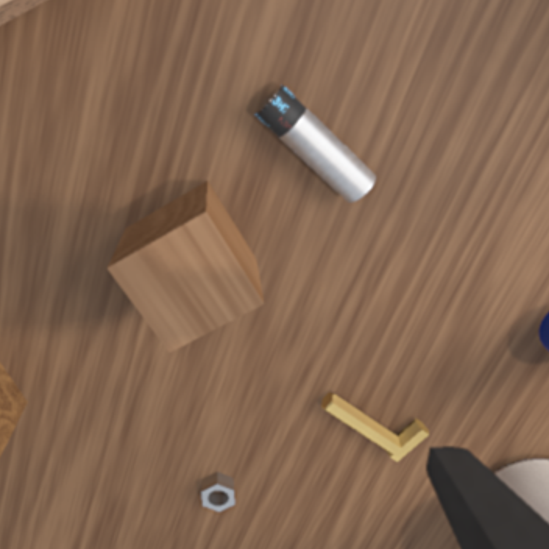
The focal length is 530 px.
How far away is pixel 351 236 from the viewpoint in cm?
22.3

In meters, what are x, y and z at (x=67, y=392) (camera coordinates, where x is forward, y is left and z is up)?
(0.242, 0.098, -0.056)

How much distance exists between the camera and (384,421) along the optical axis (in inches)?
10.48

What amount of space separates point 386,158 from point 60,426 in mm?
194

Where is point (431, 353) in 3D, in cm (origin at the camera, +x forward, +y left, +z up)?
(25.1, -7.1, -3.6)

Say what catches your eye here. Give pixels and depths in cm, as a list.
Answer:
- cube (187, 269): 17.8 cm
- hex key (375, 429): 25.8 cm
- nut (217, 498): 27.3 cm
- battery (315, 144): 19.0 cm

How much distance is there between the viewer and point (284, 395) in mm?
254

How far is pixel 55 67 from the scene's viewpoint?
0.18 metres

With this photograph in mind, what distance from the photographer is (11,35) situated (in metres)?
0.18

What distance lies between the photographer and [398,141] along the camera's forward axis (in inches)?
8.18

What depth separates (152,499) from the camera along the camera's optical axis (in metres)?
0.28

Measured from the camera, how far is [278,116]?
7.27 inches
